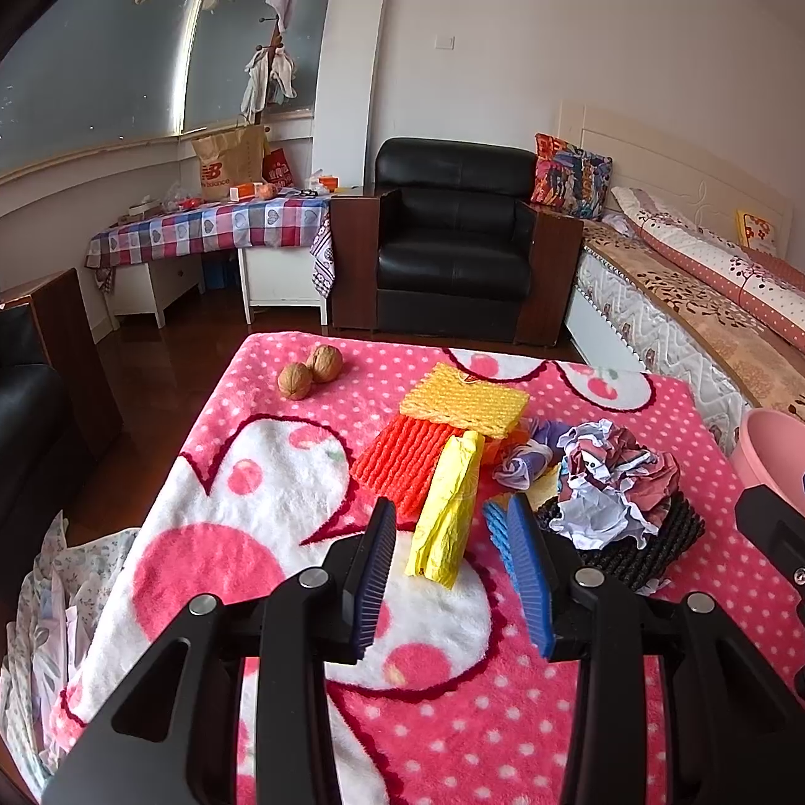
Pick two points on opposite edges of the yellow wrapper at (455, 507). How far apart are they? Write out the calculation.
Real size: about 2.9 cm
Opposite edges: (425, 500), (473, 512)
Size in pixels = sqrt((473 - 425)^2 + (512 - 500)^2) = 49 px
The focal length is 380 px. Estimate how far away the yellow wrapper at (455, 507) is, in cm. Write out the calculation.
Distance = focal length * real size / size in pixels = 380 * 2.9 / 49 = 22.5 cm
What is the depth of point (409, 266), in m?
1.273
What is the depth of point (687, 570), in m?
0.223
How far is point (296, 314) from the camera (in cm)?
155.6
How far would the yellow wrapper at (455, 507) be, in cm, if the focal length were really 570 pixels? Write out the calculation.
Distance = focal length * real size / size in pixels = 570 * 2.9 / 49 = 33.7 cm
